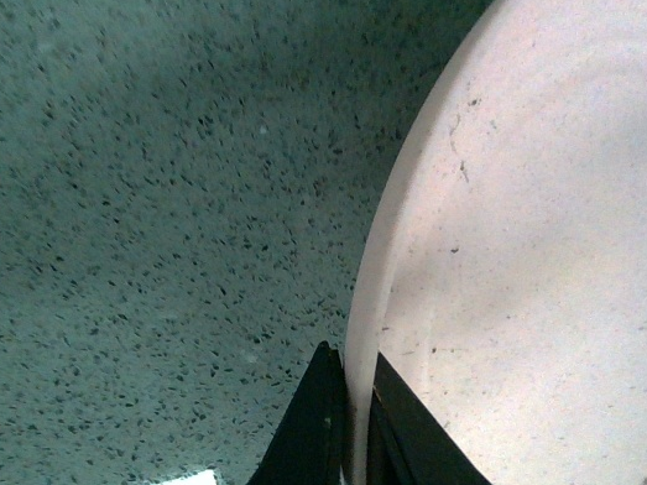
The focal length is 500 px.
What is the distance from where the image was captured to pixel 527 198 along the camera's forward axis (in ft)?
0.391

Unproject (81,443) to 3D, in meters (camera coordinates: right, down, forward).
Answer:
(-0.085, 0.071, 0.166)

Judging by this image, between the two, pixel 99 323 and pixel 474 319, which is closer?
pixel 474 319

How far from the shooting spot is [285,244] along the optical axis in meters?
0.172

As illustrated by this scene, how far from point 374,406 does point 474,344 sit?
48 mm

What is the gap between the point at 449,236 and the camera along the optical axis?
0.112 meters

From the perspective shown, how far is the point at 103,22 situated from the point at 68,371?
0.389 ft

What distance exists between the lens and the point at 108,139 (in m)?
0.163

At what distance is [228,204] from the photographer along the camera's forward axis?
0.169m

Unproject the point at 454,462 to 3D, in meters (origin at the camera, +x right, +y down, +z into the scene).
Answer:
(0.018, 0.030, 0.067)

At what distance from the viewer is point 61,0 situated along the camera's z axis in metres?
0.159

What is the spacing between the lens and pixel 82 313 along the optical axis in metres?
0.164

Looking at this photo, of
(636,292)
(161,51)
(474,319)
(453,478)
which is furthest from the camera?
(161,51)

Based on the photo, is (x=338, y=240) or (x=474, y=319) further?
(x=338, y=240)

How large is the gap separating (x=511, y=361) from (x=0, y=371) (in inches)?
6.41

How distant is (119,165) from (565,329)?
14.4 centimetres

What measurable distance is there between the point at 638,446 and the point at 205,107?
17.3 centimetres

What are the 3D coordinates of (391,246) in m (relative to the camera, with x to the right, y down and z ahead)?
(0.011, 0.001, 0.079)

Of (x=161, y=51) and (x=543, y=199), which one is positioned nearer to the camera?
(x=543, y=199)

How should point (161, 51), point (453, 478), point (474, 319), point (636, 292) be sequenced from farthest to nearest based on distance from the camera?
point (161, 51) > point (636, 292) > point (474, 319) > point (453, 478)

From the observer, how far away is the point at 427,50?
0.573 feet

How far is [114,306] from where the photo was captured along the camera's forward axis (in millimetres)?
165

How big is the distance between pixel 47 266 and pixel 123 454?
0.233 ft
